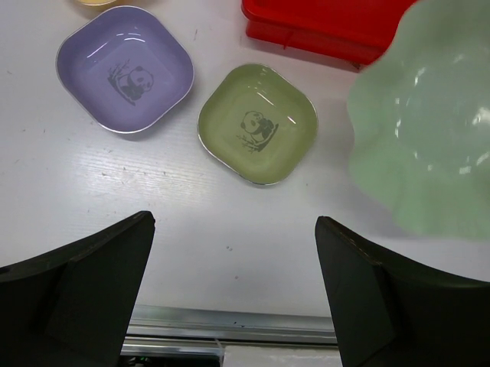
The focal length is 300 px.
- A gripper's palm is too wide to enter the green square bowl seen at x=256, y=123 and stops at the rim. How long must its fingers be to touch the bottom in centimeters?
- ~2 centimetres
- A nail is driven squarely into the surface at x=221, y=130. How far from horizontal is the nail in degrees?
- ~85°
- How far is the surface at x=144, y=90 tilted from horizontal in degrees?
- ~0°
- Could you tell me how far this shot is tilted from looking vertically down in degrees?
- ~11°
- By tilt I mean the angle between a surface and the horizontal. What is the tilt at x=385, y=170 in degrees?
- ~4°
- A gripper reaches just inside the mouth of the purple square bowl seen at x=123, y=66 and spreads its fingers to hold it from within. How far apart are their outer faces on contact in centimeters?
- ~14 centimetres
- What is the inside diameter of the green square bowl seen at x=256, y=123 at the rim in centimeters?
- ~15 centimetres
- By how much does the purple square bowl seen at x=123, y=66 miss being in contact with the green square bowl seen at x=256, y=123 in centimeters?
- ~3 centimetres
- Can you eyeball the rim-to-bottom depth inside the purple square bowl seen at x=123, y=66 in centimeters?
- ~3 centimetres
